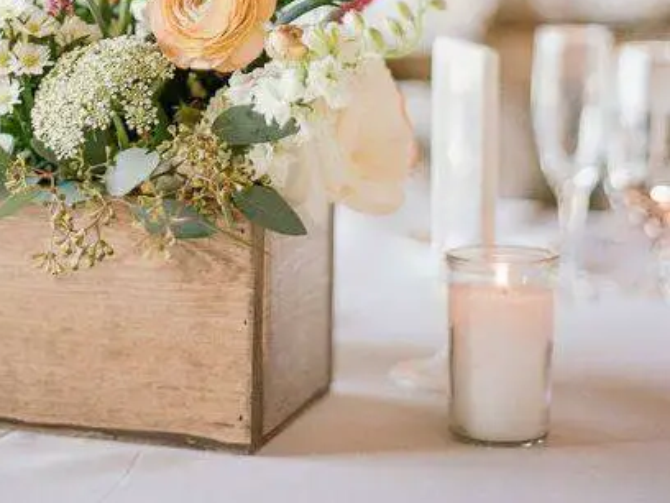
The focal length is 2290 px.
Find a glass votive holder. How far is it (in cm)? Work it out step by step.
Position in the image: (500, 344)
Opposite edges: (500, 444), (501, 247)
Span in the image = √((501 − 500)² + (444 − 247)²) = 197 px
True span ≈ 9.3 cm
Depth = focal length × true span ÷ span in the image = 2290 × 9.3 ÷ 197 = 108.1 cm
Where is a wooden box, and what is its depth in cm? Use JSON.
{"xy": [112, 329], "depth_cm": 107.7}
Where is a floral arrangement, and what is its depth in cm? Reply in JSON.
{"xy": [135, 22], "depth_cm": 110.1}
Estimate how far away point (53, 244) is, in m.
1.06
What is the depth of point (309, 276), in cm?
114.1
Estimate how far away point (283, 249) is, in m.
1.10
